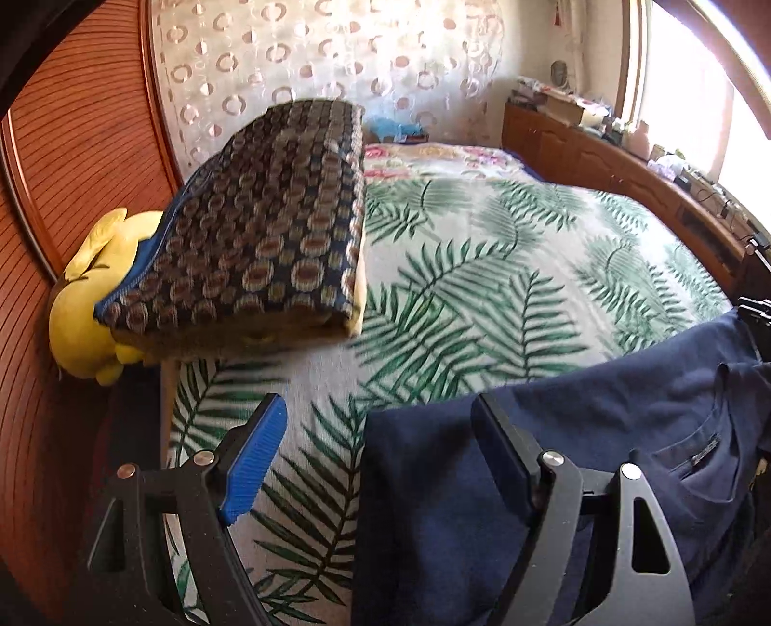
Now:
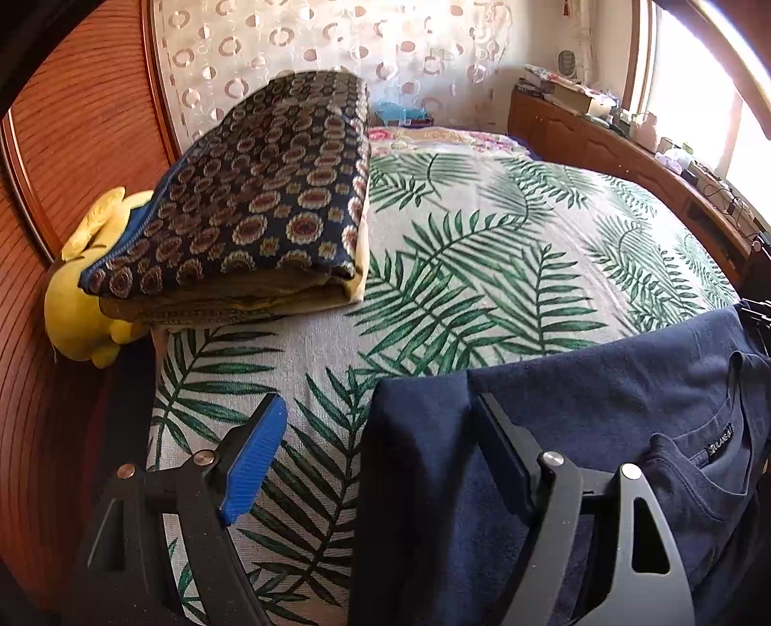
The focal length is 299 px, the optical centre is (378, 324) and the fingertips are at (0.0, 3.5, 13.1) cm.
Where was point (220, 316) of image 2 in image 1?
[229, 348]
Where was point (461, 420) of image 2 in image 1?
[451, 442]
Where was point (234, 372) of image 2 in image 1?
[245, 400]
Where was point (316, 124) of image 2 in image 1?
[314, 161]
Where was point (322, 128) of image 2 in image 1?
[320, 166]
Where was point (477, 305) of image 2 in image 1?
[466, 334]
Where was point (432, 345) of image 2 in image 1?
[424, 374]
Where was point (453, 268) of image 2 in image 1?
[444, 300]
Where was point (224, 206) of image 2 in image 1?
[231, 247]
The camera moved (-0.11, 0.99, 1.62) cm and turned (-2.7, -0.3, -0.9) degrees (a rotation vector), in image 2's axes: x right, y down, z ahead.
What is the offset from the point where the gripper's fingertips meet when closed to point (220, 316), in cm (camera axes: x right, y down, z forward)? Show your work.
Match in image 1: (229, 348)
Lens distortion: too large to triangulate
Estimated depth ≈ 14.6 cm
Right of the camera ≈ -8.6 cm
Down from the camera ≈ -0.4 cm
Offset = (right, down, depth) − fingertips = (-8.6, -0.4, 14.6) − (0.0, 3.5, 13.1) = (-8.6, -3.9, 1.5) cm
If I closed now, would that point be between the fingertips? no
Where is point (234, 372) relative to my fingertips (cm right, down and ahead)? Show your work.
Match in image 1: (245, 400)
Lens distortion: small
Corrected for the turn = (245, 400) rotated by (2.7, 0.3, 0.9) degrees = (247, 383)
Shift in x = 247 − 234 = 13 px
Pixels from centre = 247 − 378 = -131 px
Depth = (focal length × move right − pixels from centre × move ahead) / shift = (299 × (-0.11) − (-131) × 1.62) / 13 = (-32.89 − (-212.22)) / 13 = 179.33 / 13 = 13.8 cm
Right of the camera ≈ -7.3 cm
Down from the camera ≈ 2.5 cm
Offset = (right, down, depth) − fingertips = (-7.3, 2.5, 13.8) − (0.0, 3.5, 13.1) = (-7.3, -1.0, 0.7) cm
If I closed now, would that point be between the fingertips? no
